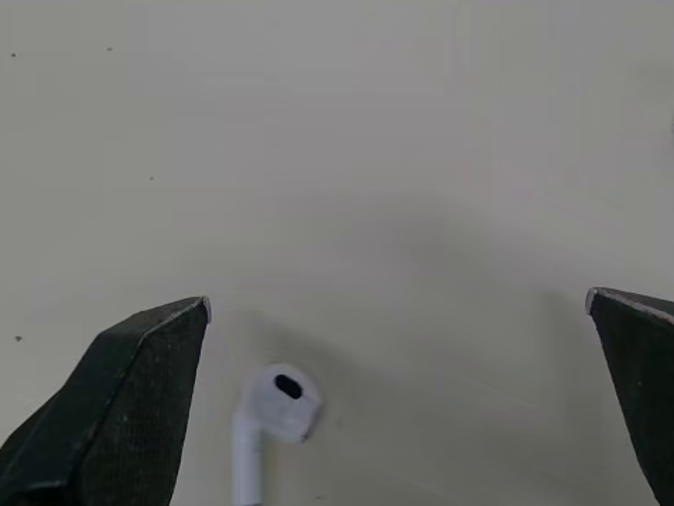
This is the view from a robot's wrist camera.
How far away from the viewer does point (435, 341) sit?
~120 mm
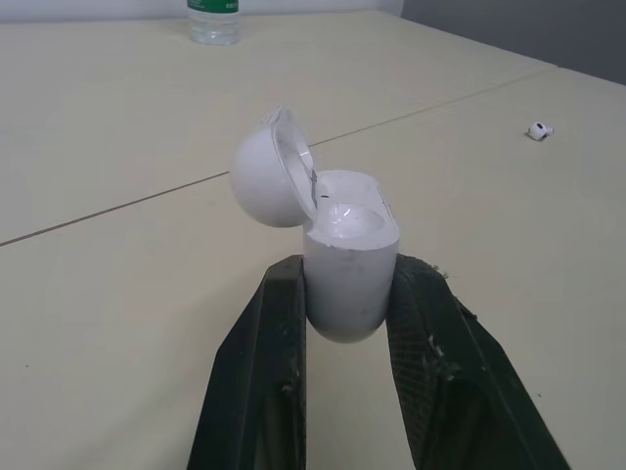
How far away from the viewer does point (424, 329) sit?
~66 mm
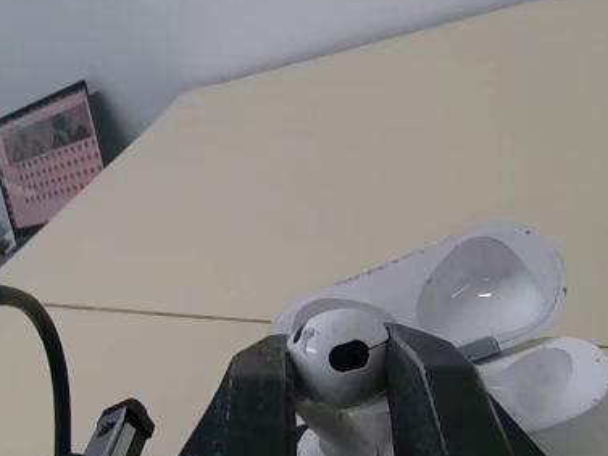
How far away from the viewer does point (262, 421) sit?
~71 mm
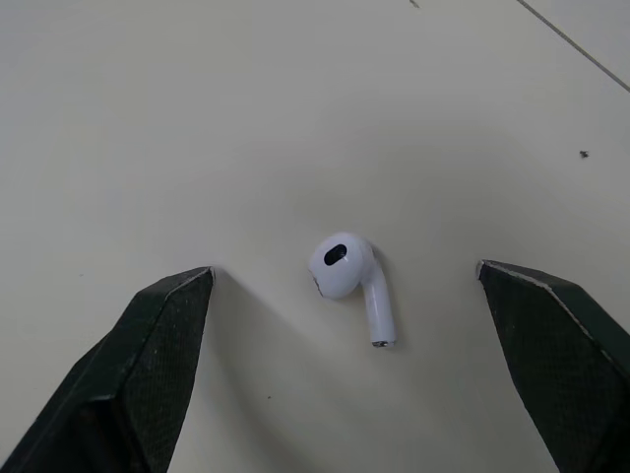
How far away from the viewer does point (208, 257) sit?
~105 mm
